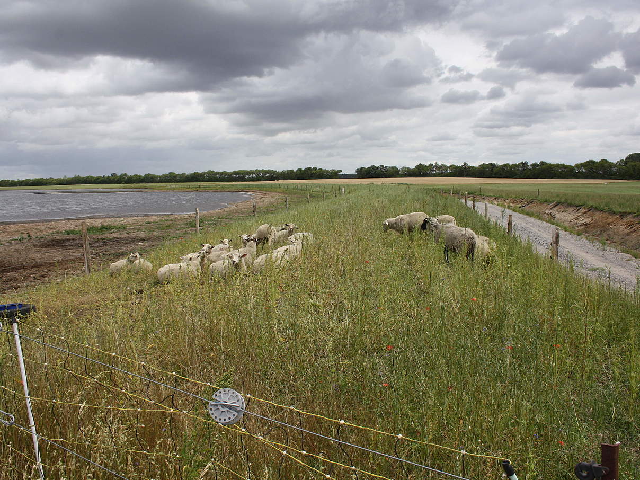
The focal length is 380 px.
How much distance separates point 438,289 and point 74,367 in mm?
5366

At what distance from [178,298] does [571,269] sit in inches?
340

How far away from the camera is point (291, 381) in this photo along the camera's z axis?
173 inches

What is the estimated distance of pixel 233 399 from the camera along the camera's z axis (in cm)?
255

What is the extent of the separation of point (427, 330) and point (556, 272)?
5558 millimetres

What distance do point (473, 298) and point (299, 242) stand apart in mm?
6346

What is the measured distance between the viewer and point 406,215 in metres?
14.0

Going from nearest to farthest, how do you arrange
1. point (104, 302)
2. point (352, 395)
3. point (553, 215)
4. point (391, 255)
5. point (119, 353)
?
point (352, 395), point (119, 353), point (104, 302), point (391, 255), point (553, 215)

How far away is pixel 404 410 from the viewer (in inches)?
144

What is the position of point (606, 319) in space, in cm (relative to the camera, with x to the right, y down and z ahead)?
(461, 128, 610)

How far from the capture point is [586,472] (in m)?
1.85

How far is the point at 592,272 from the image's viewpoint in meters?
15.6

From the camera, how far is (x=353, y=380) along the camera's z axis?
4246 mm

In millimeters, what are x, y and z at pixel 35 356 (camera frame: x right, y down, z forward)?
(-3543, 1456, 4723)

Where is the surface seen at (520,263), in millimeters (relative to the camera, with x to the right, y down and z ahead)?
(4875, 575, 9234)

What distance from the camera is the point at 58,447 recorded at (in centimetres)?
350

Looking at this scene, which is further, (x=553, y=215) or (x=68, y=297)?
(x=553, y=215)

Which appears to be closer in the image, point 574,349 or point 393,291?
point 574,349

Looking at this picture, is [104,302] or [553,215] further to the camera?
[553,215]

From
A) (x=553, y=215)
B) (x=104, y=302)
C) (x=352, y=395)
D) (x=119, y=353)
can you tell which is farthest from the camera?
(x=553, y=215)

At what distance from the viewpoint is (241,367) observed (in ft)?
14.6

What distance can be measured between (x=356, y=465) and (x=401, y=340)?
2.05 meters

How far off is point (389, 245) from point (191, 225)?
22837 mm
